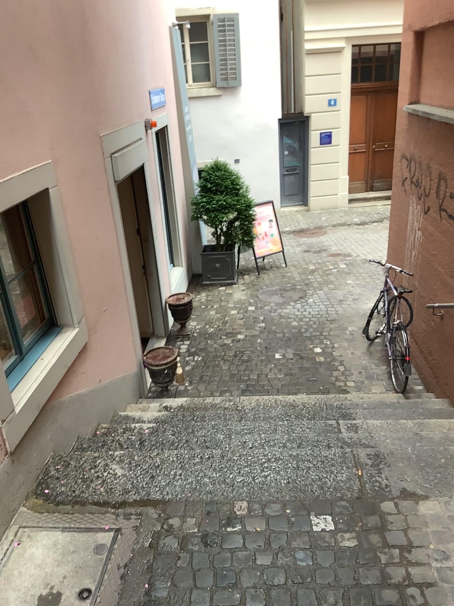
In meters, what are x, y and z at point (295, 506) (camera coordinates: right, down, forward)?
(0.34, 1.01, 2.44)

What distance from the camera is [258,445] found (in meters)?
3.12

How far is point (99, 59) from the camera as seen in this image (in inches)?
163

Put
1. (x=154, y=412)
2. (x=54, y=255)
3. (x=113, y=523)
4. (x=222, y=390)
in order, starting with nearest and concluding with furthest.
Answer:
(x=113, y=523) < (x=54, y=255) < (x=154, y=412) < (x=222, y=390)

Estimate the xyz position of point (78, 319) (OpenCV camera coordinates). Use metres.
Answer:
(-1.00, 0.16, 3.40)

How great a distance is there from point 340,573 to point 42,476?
1637 millimetres

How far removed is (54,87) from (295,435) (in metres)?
2.66

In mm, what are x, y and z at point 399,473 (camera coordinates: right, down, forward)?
(906, 922, 2637)

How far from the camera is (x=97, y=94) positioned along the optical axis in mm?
4039

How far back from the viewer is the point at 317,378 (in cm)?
486

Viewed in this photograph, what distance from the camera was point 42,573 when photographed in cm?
219

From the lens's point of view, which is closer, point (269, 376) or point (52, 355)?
point (52, 355)

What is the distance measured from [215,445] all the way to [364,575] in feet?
4.24

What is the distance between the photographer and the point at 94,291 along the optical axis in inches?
149

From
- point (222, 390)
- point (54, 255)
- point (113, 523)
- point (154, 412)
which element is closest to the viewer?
point (113, 523)

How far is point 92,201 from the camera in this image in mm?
3771

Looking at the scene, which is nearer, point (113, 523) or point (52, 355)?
point (113, 523)

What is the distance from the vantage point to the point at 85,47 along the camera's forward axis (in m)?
3.75

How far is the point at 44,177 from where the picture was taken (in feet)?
9.29

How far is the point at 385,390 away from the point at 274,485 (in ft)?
7.50

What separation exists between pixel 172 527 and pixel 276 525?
49 cm

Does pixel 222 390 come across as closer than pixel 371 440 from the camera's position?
No

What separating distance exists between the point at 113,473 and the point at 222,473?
596 millimetres
